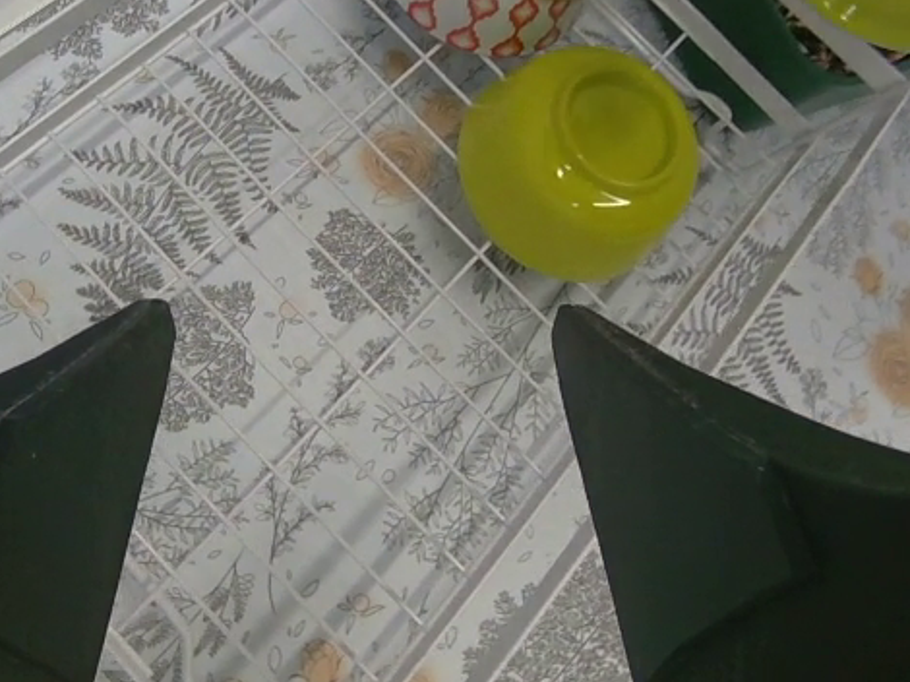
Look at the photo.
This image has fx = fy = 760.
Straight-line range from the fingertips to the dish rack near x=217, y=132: 25.7 cm.
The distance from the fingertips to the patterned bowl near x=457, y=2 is 24.4 cm.
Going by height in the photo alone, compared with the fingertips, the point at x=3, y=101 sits higher.
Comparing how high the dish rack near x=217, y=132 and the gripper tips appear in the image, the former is higher.
